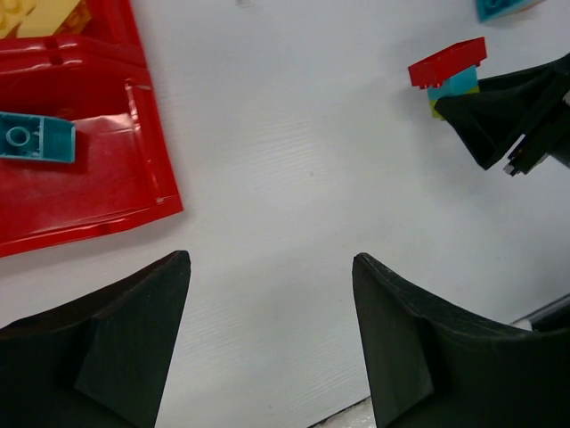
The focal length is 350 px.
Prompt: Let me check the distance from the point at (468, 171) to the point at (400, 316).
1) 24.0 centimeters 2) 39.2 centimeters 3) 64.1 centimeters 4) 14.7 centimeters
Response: 2)

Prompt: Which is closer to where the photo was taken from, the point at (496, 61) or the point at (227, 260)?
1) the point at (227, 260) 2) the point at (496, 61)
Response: 1)

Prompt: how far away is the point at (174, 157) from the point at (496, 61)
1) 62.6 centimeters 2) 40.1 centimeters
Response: 2)

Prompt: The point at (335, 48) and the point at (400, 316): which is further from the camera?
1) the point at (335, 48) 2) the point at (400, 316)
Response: 1)

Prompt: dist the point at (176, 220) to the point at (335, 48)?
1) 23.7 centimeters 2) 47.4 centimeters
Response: 1)

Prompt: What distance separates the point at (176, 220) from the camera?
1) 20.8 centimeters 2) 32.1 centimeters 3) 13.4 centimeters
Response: 2)

